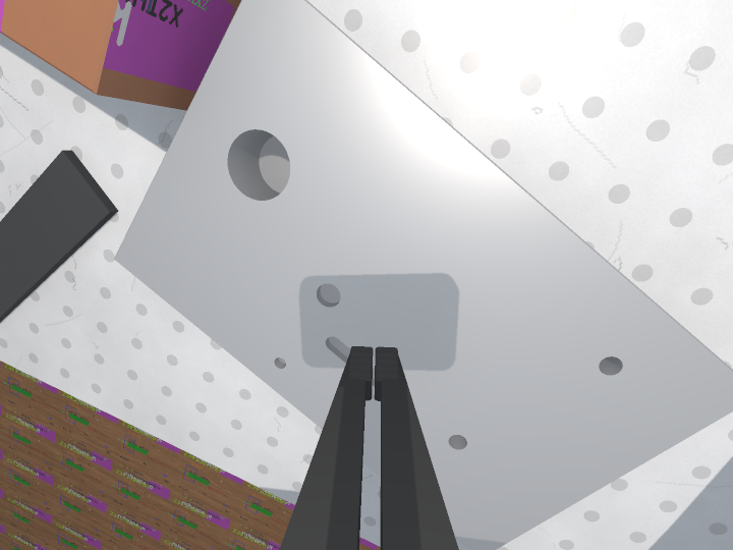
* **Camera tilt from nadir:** 22°
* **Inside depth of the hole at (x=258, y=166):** 0.023 m
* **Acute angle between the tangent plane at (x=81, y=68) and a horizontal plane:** 0°
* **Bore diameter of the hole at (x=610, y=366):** 0.007 m
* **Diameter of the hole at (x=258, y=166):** 0.024 m
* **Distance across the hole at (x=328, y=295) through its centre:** 0.010 m
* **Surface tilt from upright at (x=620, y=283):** 89°
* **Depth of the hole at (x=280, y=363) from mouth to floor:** 0.004 m
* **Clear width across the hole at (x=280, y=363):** 0.005 m
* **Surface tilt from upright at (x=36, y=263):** 90°
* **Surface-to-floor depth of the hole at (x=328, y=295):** 0.004 m
